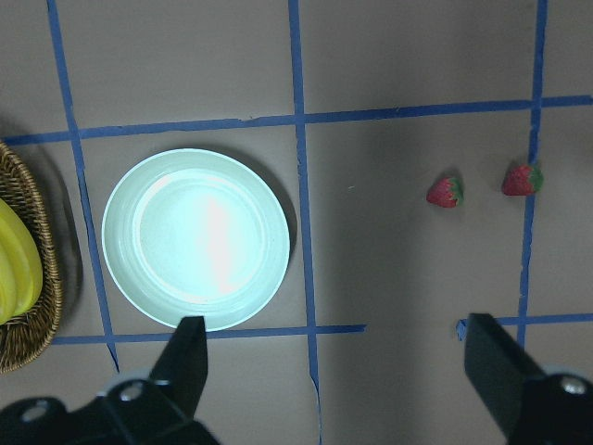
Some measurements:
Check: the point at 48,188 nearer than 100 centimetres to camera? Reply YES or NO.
YES.
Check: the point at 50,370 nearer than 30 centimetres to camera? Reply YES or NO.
NO.
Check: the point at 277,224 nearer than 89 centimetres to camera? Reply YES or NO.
YES.
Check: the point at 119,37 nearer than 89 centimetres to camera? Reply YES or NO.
YES.
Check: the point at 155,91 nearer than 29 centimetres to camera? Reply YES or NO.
NO.
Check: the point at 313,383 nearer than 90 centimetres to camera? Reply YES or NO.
YES.
